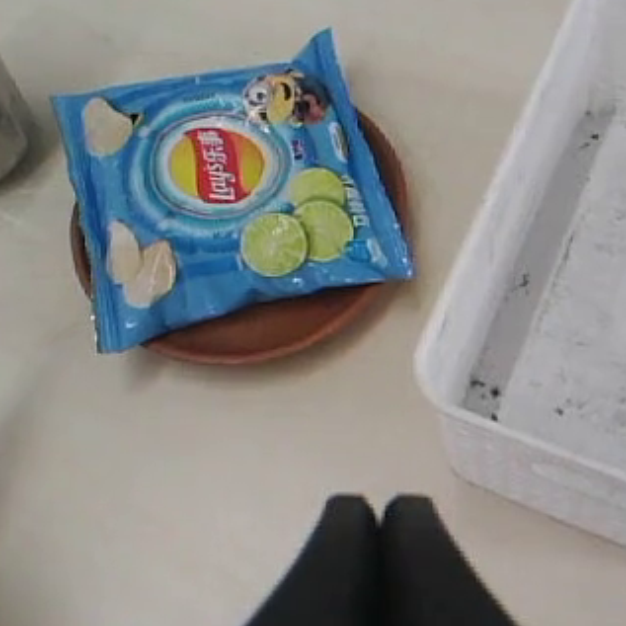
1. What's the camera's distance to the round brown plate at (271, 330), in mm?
410 mm.
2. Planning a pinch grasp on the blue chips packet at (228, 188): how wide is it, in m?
0.125 m.
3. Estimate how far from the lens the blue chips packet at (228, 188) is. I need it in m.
0.404 m.
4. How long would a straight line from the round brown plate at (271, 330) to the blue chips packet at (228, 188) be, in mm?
62 mm.
